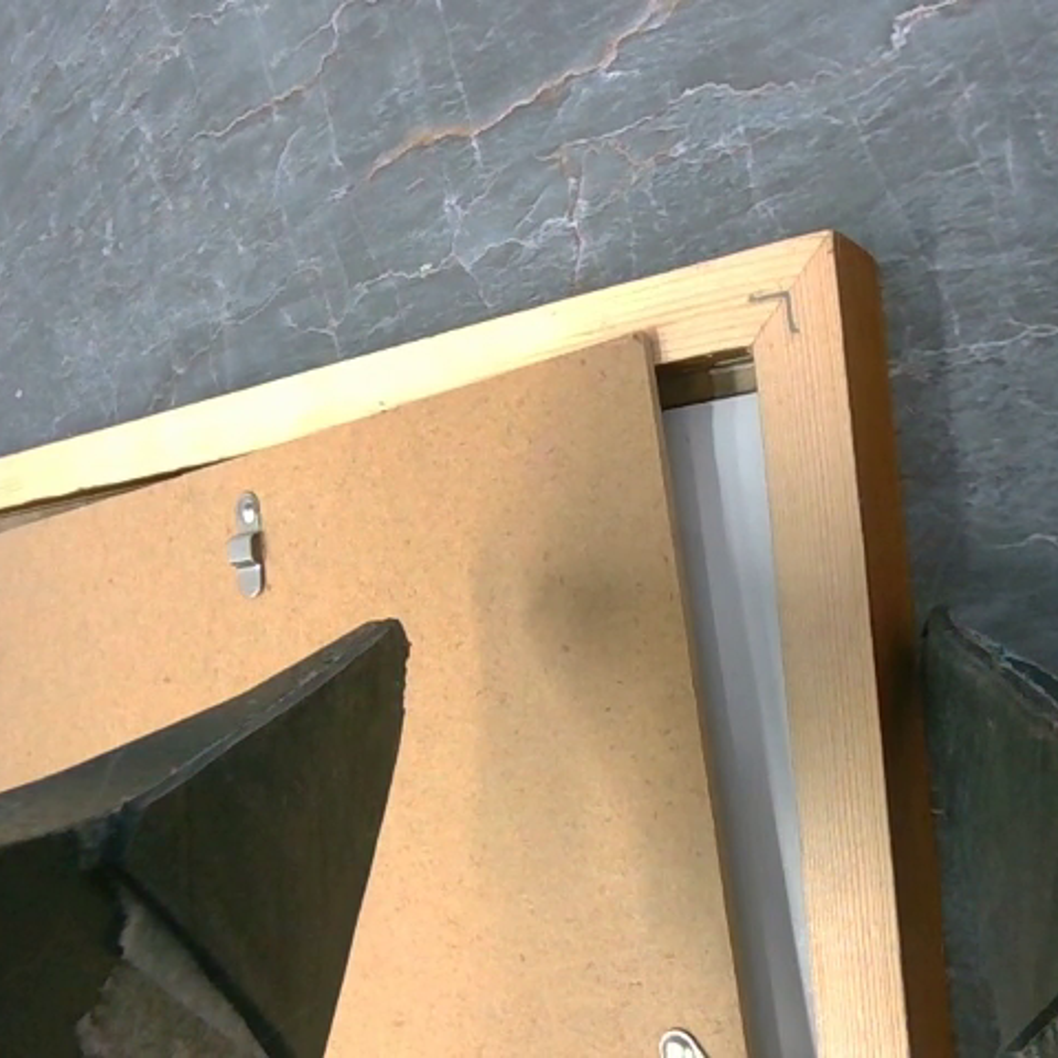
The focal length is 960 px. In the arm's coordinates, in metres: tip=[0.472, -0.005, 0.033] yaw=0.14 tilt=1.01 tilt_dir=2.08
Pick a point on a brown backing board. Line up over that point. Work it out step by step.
Brown backing board: at (466, 516)
Going straight down, the gripper lands at: (702, 633)
Gap right in the image ≈ -0.051 m
Gap up in the image ≈ 0.020 m
Image right, in the arm's axes = (cos(yaw), sin(yaw)) = (cos(0.14), sin(0.14)) = (0.990, 0.140)
Image up, in the arm's axes = (-sin(yaw), cos(yaw)) = (-0.140, 0.990)
Move = gap right · image right + gap up · image up = -0.051 · (0.990, 0.140) + 0.020 · (-0.140, 0.990) = (-0.053, 0.013) m
Goal = tip + move = (0.472, -0.005) + (-0.053, 0.013) = (0.419, 0.008) m
Length of the move = √((-0.053)² + 0.013²) = 0.055 m
Lined up to begin with (within 0.02 m)? 0.055 ≥ 0.02, so no
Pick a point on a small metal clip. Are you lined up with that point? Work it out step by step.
Small metal clip: at (245, 545)
Going straight down, the gripper lands at: (702, 633)
Gap right in the image ≈ -0.119 m
Gap up in the image ≈ 0.015 m
Image right, in the arm's axes = (cos(yaw), sin(yaw)) = (cos(0.14), sin(0.14)) = (0.990, 0.140)
Image up, in the arm's axes = (-sin(yaw), cos(yaw)) = (-0.140, 0.990)
Move = gap right · image right + gap up · image up = -0.119 · (0.990, 0.140) + 0.015 · (-0.140, 0.990) = (-0.120, -0.002) m
Goal = tip + move = (0.472, -0.005) + (-0.120, -0.002) = (0.352, -0.007) m
Length of the move = √((-0.120)² + (-0.002)²) = 0.120 m
Lined up (within 0.02 m)? 0.120 ≥ 0.02, so no
